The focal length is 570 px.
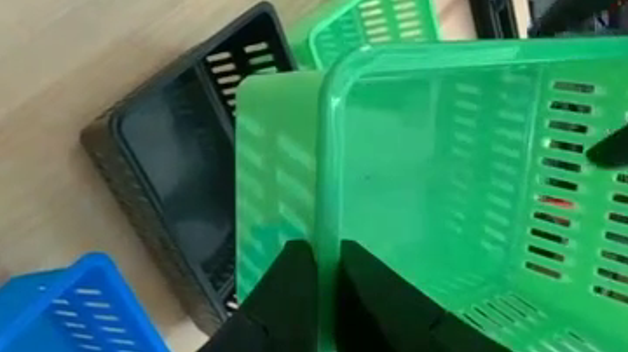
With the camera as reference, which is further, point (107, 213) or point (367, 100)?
point (107, 213)

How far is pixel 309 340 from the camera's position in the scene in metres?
0.067

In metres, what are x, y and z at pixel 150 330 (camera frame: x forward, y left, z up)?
(0.210, 0.062, -0.059)

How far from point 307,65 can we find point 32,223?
6.12 inches

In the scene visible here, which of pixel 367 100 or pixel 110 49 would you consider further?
pixel 110 49

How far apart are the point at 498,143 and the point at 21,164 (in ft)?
0.609

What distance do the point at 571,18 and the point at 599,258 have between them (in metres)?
0.088

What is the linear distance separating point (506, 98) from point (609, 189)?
43mm

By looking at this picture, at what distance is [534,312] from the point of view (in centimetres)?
20.6

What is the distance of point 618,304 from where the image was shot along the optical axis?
0.189 m

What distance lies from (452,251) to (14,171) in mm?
176

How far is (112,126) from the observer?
0.199 meters

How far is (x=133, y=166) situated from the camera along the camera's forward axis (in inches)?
8.07

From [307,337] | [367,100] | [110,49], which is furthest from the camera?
[110,49]

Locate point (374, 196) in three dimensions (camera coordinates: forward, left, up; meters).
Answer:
(0.188, -0.019, -0.006)

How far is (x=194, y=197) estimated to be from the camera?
0.296 meters

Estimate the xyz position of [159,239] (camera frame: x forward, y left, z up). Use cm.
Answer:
(24.0, 6.7, -2.8)

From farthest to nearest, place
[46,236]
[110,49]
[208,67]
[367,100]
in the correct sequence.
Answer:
[208,67] > [110,49] > [46,236] > [367,100]

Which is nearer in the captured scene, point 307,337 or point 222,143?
point 307,337

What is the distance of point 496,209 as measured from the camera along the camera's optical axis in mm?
209

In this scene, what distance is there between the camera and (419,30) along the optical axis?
16.18 inches

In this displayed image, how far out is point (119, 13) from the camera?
25.9 cm
